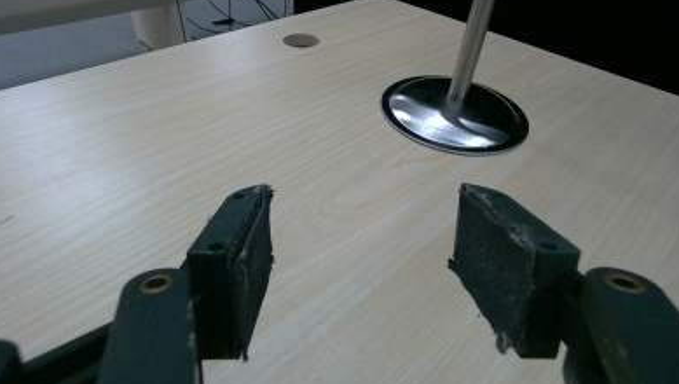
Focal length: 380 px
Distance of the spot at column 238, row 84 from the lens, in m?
0.405 m

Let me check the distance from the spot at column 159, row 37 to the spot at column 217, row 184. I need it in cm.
175.4 cm

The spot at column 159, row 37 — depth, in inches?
67.6 in

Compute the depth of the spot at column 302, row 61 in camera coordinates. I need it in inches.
18.0 in

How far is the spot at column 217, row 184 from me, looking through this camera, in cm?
29.1 cm

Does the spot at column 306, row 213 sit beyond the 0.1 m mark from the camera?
yes

